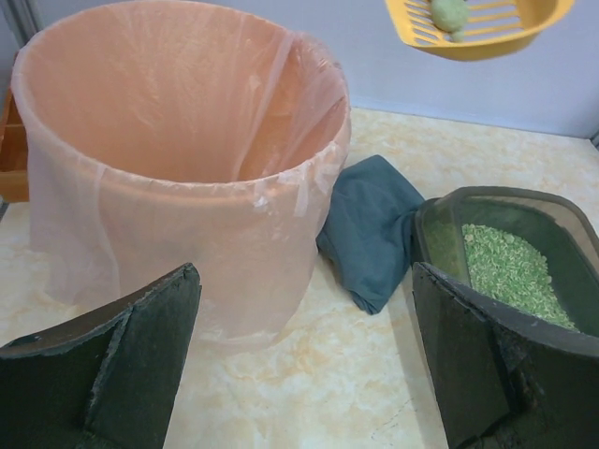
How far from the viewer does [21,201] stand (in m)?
0.449

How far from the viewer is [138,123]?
358 millimetres

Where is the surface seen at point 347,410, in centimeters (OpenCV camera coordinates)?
(4.6, 19.6, 38.5)

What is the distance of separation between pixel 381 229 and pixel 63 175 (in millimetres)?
398

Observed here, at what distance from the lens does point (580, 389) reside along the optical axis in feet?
0.186

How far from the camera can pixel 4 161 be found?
0.441 metres

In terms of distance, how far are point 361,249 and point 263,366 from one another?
184mm

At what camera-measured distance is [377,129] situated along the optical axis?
70.5 centimetres

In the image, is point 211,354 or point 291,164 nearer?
point 291,164

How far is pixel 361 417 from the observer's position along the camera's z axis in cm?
38.4

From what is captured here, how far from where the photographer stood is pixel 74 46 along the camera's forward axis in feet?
0.943

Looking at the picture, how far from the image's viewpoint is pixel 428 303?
0.128 metres

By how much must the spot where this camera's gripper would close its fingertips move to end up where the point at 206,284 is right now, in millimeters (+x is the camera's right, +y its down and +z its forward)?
(-70, 23, 108)

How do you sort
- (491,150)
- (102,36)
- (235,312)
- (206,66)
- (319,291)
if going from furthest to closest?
(491,150) → (319,291) → (206,66) → (102,36) → (235,312)

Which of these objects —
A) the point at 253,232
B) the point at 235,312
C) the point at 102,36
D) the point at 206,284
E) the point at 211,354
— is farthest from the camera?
the point at 211,354

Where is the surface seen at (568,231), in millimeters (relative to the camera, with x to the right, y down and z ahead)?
(378, 9, 517)

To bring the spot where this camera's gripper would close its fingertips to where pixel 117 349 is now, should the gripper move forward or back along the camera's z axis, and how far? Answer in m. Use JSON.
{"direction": "back", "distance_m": 0.064}

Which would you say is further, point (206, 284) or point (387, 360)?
point (387, 360)

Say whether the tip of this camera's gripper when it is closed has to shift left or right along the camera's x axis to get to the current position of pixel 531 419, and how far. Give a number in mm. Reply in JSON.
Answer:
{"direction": "right", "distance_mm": 43}

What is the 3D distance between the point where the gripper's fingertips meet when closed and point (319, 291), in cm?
32.2

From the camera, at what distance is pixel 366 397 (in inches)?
15.64

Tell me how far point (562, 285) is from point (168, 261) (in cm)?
55.6

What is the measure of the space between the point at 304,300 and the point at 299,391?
10.7 centimetres

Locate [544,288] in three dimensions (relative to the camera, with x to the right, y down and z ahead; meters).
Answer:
(0.352, 0.093, 0.531)

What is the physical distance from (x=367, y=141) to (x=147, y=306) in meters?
0.621

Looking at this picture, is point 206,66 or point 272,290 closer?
point 272,290

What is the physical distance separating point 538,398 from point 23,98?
0.283m
